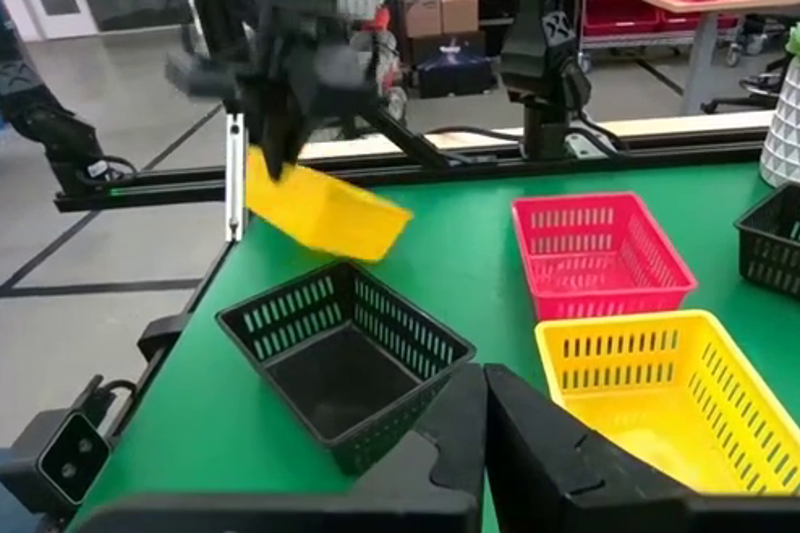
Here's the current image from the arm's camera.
Question: When the yellow basket at pixel (651, 375) is dragged toward the photo's centre, which side of it leads, right or left?
A: left
B: right
Answer: A

Question: Drag the yellow basket at pixel (651, 375) horizontally toward the nearest side edge of the frame. Which of its sides is at the back, right or left?
A: left
B: right
Answer: A

